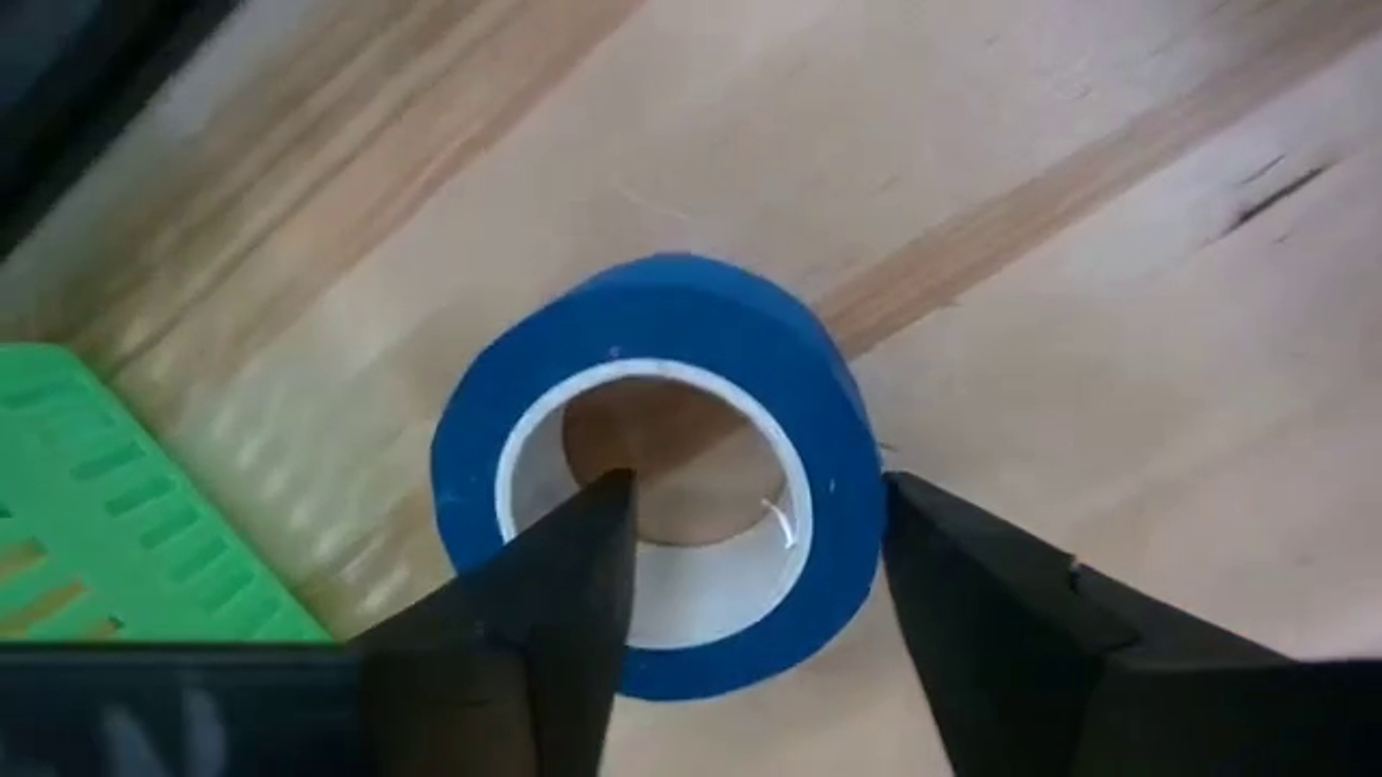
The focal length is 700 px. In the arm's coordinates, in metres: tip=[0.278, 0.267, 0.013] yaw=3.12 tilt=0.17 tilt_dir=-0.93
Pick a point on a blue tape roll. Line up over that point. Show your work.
Blue tape roll: at (679, 311)
Where the gripper would land: (760, 516)
Error right in the image ≈ -0.010 m
Error up in the image ≈ 0.034 m
Image right, in the arm's axes = (cos(yaw), sin(yaw)) = (cos(3.12), sin(3.12)) = (-1.000, 0.022)
Image up, in the arm's axes = (-sin(yaw), cos(yaw)) = (-0.022, -1.000)
Move = error right · image right + error up · image up = -0.010 · (-1.000, 0.022) + 0.034 · (-0.022, -1.000) = (0.009, -0.034) m
Target = tip + move = (0.278, 0.267) + (0.009, -0.034) = (0.287, 0.233) m
Length of the move = √(0.009² + (-0.034)²) = 0.035 m
Lined up before the move (within 0.02 m)? 0.035 ≥ 0.02, so no
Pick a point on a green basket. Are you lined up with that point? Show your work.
Green basket: at (126, 562)
Where the gripper would land: (760, 516)
Error right in the image ≈ -0.097 m
Error up in the image ≈ -0.006 m
Image right, in the arm's axes = (cos(yaw), sin(yaw)) = (cos(3.12), sin(3.12)) = (-1.000, 0.022)
Image up, in the arm's axes = (-sin(yaw), cos(yaw)) = (-0.022, -1.000)
Move = error right · image right + error up · image up = -0.097 · (-1.000, 0.022) + (-0.006) · (-0.022, -1.000) = (0.097, 0.004) m
Target = tip + move = (0.278, 0.267) + (0.097, 0.004) = (0.375, 0.271) m
Length of the move = √(0.097² + 0.004²) = 0.097 m
Lined up (within 0.02 m)? 0.097 ≥ 0.02, so no
